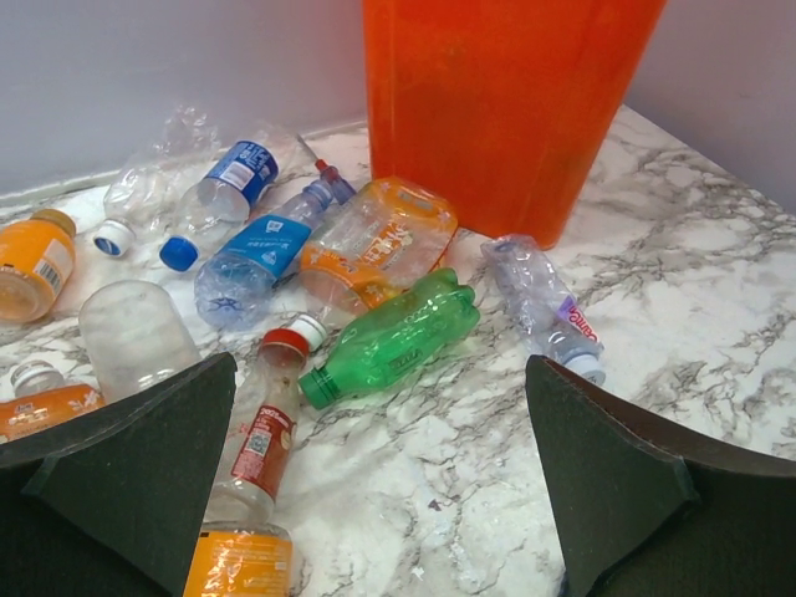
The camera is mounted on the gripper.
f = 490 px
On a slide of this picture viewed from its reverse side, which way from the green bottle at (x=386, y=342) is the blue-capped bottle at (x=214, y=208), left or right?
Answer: right
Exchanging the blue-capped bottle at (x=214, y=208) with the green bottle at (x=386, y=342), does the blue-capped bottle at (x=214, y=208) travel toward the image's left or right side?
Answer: right
